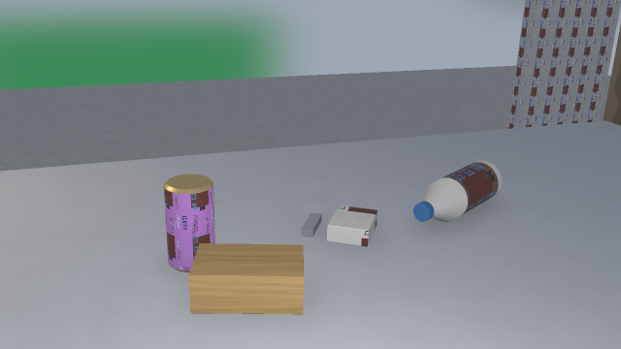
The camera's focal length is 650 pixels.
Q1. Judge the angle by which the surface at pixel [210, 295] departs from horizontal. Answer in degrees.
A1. about 90 deg

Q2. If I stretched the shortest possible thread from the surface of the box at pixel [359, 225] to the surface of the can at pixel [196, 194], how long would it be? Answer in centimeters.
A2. about 17 cm

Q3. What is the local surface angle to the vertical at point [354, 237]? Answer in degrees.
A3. about 0 deg

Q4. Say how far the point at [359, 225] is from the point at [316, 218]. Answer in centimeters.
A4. about 9 cm

